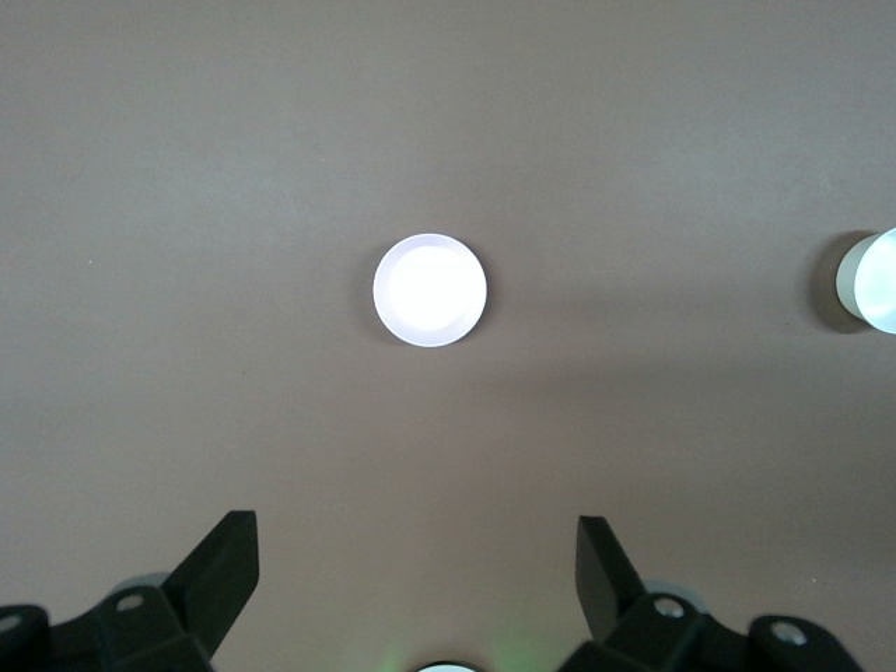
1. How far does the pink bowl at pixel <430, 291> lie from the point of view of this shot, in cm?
Somewhere near 60.4 centimetres.
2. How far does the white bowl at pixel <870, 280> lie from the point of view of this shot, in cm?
Somewhere near 56.3 centimetres.
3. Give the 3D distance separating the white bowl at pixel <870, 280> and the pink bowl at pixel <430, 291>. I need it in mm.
Estimated: 464 millimetres.
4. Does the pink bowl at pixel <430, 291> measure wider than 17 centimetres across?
No.
